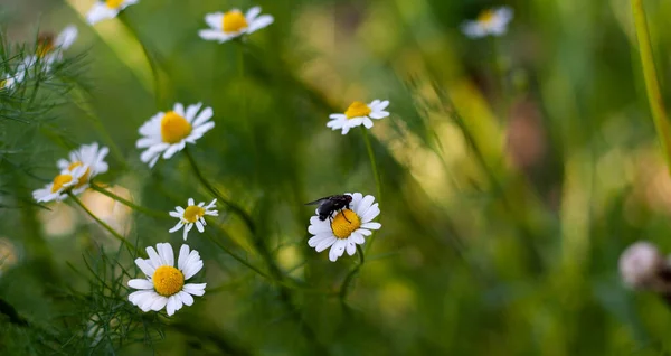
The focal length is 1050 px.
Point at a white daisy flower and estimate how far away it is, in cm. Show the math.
Location: (167, 279)
Edge pixels: (135, 305), (198, 253)
Apparent size = √((198 − 135)² + (305 − 253)²) = 82 px
True size ≈ 2.0 cm
Depth = focal length × true size ÷ apparent size = 1050 × 2.0 ÷ 82 = 25.6 cm
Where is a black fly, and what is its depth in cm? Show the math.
Location: (331, 205)
Edge pixels: (305, 204), (351, 200)
Apparent size = √((351 − 305)² + (204 − 200)²) = 46 px
True size ≈ 1.1 cm
Depth = focal length × true size ÷ apparent size = 1050 × 1.1 ÷ 46 = 25.1 cm
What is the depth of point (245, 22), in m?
0.332
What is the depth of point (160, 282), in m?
0.260
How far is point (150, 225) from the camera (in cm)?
34.8
